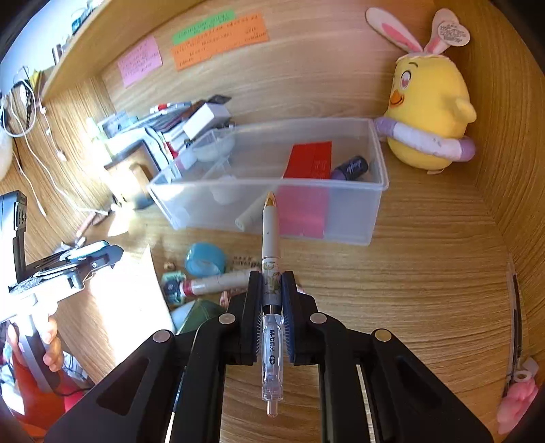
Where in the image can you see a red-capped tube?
(218, 283)

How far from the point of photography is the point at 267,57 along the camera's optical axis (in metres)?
0.29

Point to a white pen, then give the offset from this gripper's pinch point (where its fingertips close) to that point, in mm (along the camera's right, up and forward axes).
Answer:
(270, 231), offset (0, 33, 5)

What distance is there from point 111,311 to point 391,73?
0.56 metres

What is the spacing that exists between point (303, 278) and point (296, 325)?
11.5cm

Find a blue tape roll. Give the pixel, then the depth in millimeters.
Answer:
(204, 259), 184 millimeters

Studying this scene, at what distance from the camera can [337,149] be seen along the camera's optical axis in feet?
0.90

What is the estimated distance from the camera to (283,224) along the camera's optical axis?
20.7 centimetres

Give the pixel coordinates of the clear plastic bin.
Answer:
(351, 217)

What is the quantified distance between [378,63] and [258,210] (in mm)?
334

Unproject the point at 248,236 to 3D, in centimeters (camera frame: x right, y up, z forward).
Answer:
(-2.3, -1.1, 23.8)

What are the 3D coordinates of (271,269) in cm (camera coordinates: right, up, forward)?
(0.2, -2.4, 11.9)

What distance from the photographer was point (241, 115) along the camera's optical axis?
0.39m

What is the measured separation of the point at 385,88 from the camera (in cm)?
27.2

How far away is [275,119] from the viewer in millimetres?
382

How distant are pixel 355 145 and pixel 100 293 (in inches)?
16.83

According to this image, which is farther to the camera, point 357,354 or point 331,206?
point 331,206

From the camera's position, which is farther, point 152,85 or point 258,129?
point 152,85

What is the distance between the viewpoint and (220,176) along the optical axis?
1.140 ft

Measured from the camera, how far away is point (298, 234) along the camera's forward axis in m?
0.21

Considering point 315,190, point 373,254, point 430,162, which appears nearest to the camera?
point 315,190
